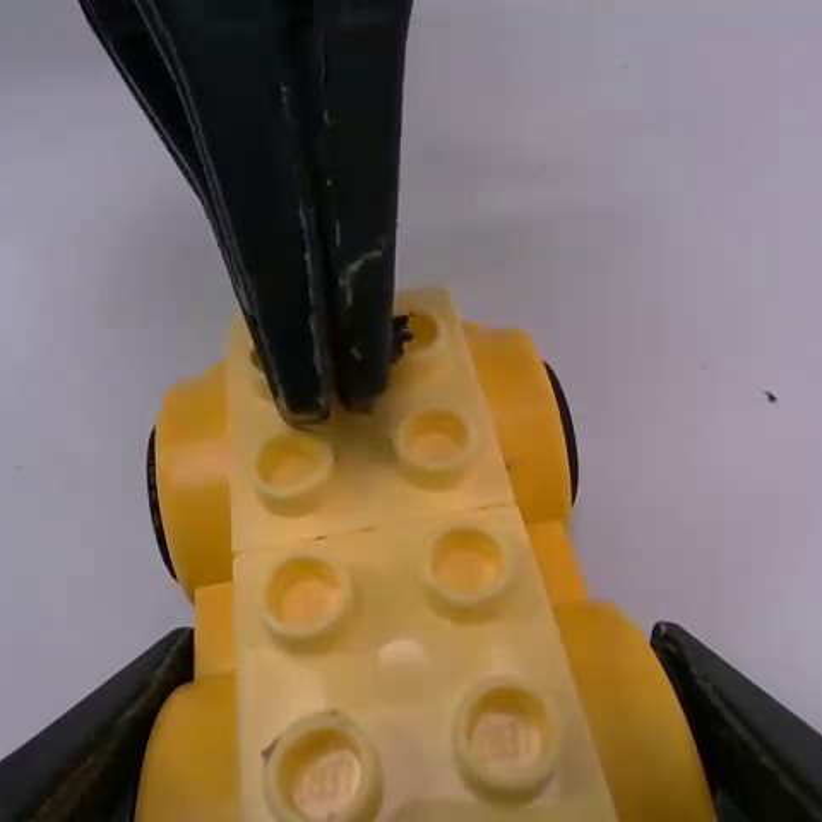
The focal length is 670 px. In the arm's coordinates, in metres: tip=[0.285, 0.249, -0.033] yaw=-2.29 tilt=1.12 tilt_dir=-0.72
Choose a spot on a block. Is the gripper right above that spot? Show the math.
Block: at (406, 689)
Going straight down, the gripper lands at: (430, 665)
Error right in the image ≈ -0.002 m
Error up in the image ≈ -0.013 m
Image right, in the arm's axes = (cos(yaw), sin(yaw)) = (cos(-2.29), sin(-2.29)) = (-0.659, -0.752)
Image up, in the arm's axes = (-sin(yaw), cos(yaw)) = (0.752, -0.659)
Move = error right · image right + error up · image up = -0.002 · (-0.659, -0.752) + (-0.013) · (0.752, -0.659) = (-0.008, 0.010) m
Goal = tip + move = (0.285, 0.249) + (-0.008, 0.010) = (0.277, 0.259) m
Distance to move = √((-0.008)² + 0.010²) = 0.013 m
Lined up (within 0.02 m)? 0.013 < 0.02, so yes
